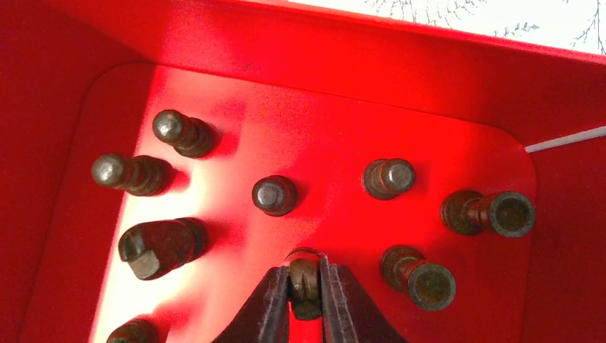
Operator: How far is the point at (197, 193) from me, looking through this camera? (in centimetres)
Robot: ~11.9 cm
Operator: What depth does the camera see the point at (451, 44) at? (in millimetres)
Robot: ~69 mm
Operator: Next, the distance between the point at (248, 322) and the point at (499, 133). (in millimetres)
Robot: ~114 mm
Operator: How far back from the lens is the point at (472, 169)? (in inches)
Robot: ~4.6 in
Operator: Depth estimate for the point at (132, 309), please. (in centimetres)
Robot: ~11.5 cm
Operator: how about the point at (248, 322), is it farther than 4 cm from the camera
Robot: Yes
